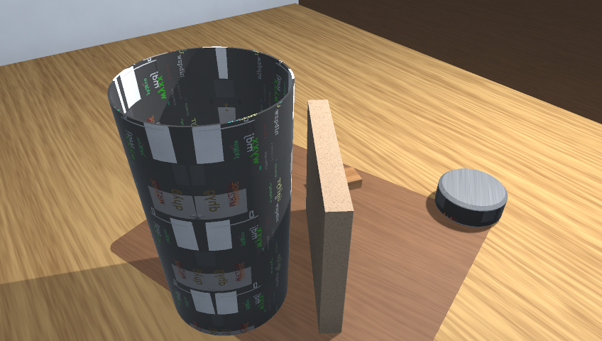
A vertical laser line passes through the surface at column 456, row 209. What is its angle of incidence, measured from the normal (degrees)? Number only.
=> 89
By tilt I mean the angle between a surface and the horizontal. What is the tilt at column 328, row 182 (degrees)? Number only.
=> 0
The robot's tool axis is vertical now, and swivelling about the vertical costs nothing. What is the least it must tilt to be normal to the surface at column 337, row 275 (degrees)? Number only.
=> 90
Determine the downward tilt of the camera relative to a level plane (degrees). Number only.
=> 36
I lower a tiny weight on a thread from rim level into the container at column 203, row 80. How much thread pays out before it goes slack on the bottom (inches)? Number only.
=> 9
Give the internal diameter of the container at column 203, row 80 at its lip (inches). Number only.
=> 5
